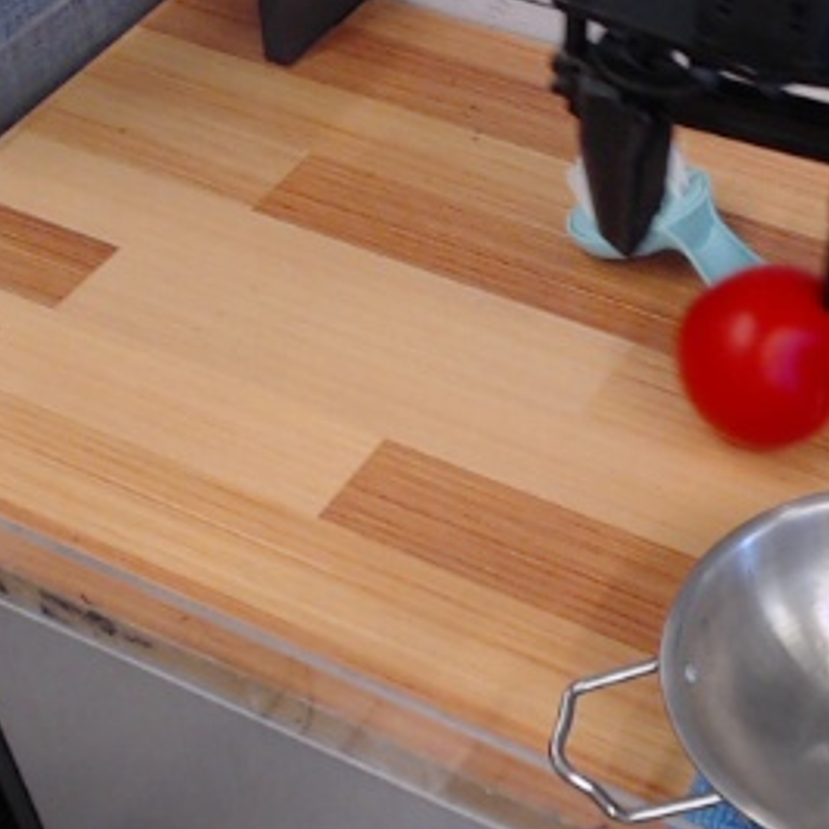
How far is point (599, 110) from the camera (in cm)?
42.8
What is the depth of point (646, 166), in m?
0.449
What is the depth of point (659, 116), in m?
0.435
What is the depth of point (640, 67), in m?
0.433
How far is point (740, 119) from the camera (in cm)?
42.7
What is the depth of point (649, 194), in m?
0.461
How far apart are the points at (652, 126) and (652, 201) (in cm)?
2.7
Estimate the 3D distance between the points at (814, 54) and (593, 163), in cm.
6.4
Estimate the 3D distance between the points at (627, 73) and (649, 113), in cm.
1.0
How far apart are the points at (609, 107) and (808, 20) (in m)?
0.054
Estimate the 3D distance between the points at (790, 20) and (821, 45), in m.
0.009
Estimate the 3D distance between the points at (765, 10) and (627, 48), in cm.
4.1
